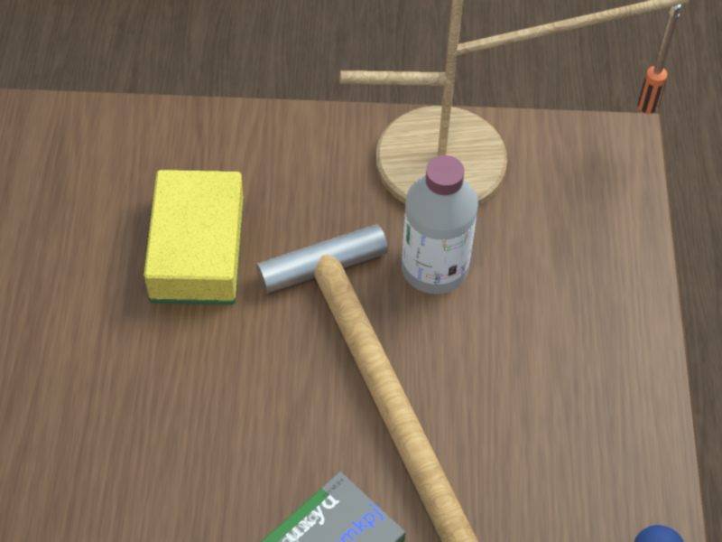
[INFO] line length the screwdriver located at x=657, y=72 to the sponge located at x=194, y=238: 0.416 m
[INFO] the bottle located at x=439, y=228 range from camera: 1.097 m
[INFO] the screwdriver located at x=657, y=72 depth value: 1.174 m
[INFO] depth of the hammer located at x=373, y=363: 1.105 m
